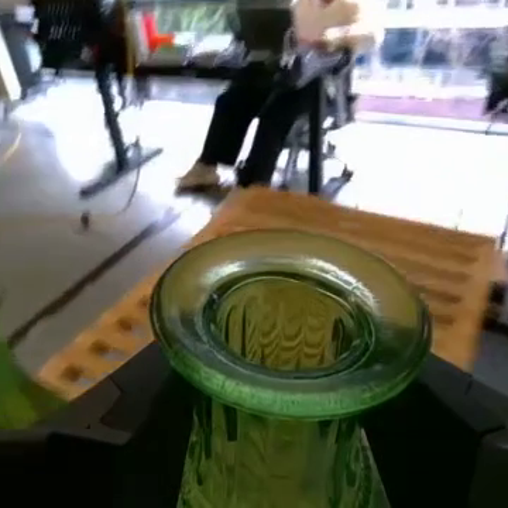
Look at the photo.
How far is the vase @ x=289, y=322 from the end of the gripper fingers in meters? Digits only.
0.016
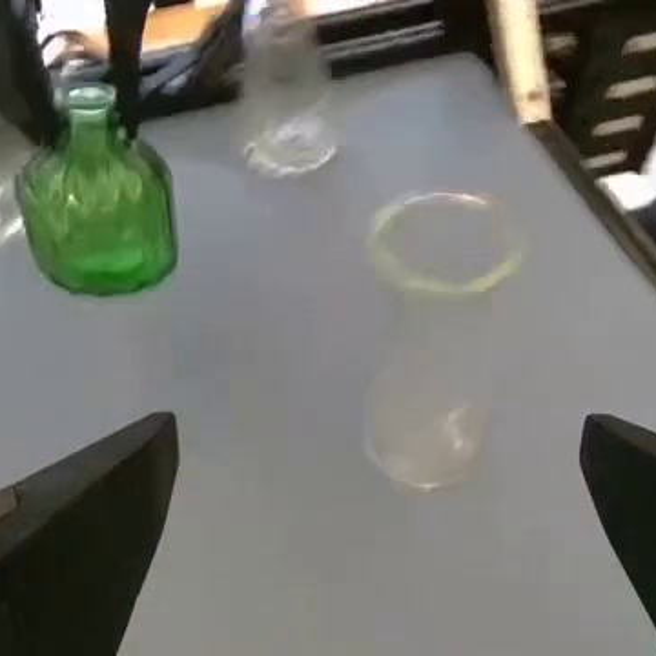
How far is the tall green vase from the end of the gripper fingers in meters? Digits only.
0.182
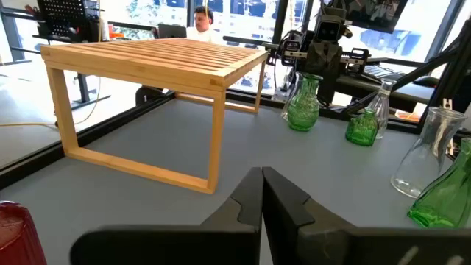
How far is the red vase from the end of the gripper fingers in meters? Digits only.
0.146
